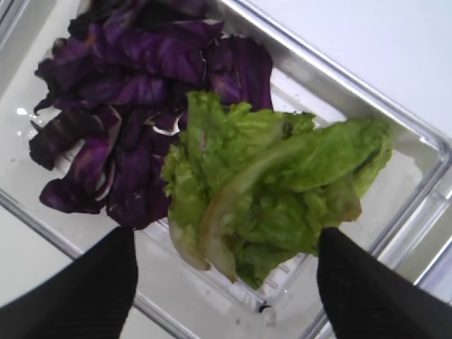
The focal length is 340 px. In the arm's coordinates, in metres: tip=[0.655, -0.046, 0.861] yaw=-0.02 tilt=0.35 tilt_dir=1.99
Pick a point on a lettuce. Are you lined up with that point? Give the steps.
Lettuce: at (271, 187)
Going straight down, the gripper lands at: (242, 220)
Error right in the picture ≈ 0.015 m
Error up in the picture ≈ 0.017 m
Picture right, in the arm's axes = (cos(yaw), sin(yaw)) = (cos(-0.02), sin(-0.02)) = (1.000, -0.020)
Picture up, in the arm's axes = (-sin(yaw), cos(yaw)) = (0.020, 1.000)
Move = error right × picture right + error up × picture up = 0.015 × (1.000, -0.020) + 0.017 × (0.020, 1.000) = (0.015, 0.017) m
Goal = tip + move = (0.655, -0.046) + (0.015, 0.017) = (0.670, -0.029) m
Distance to move = √(0.015² + 0.017²) = 0.023 m
Lined up (within 0.02 m)? 0.023 ≥ 0.02, so no
